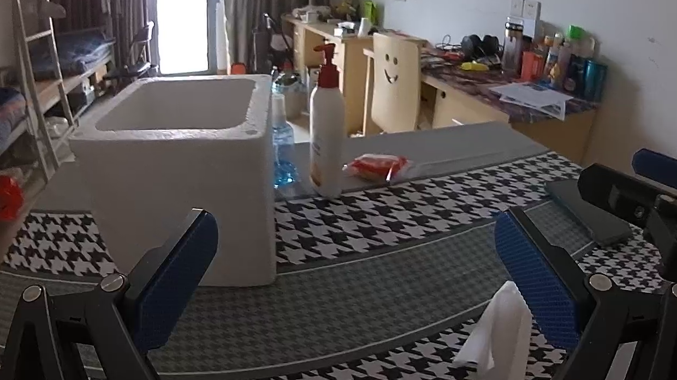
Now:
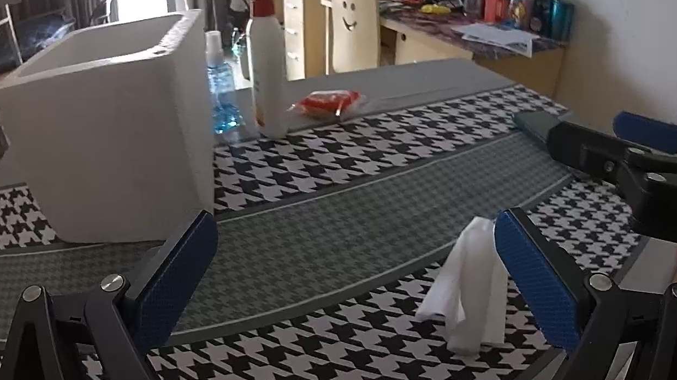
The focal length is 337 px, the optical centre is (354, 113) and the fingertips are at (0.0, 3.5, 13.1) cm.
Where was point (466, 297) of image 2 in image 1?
[496, 349]
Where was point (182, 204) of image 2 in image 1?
[253, 259]
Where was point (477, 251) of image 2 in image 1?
[507, 310]
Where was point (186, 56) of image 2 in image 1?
[267, 132]
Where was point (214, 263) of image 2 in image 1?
[276, 310]
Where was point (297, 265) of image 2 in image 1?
[353, 317]
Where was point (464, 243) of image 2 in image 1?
[496, 304]
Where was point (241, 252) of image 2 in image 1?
[302, 303]
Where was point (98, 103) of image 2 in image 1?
[186, 170]
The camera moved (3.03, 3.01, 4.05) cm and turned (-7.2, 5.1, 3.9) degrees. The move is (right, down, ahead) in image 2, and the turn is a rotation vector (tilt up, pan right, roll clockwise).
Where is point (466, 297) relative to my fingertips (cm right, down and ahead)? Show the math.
Same point in image 1: (496, 349)
Lens distortion: too large to triangulate
Depth ≈ 19.8 cm
Right of the camera ≈ 7.7 cm
Down from the camera ≈ 12.7 cm
From the fingertips = (right, down, depth) - fingertips = (7.7, 12.7, 19.8) - (0.0, 3.5, 13.1) = (7.7, 9.2, 6.7) cm
Between the fingers? no
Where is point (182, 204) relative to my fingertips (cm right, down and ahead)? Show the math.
Same point in image 1: (253, 259)
Lens distortion: too large to triangulate
Depth ≈ 23.6 cm
Right of the camera ≈ -13.7 cm
Down from the camera ≈ 7.2 cm
From the fingertips = (right, down, depth) - fingertips = (-13.7, 7.2, 23.6) - (0.0, 3.5, 13.1) = (-13.7, 3.7, 10.5) cm
Between the fingers? no
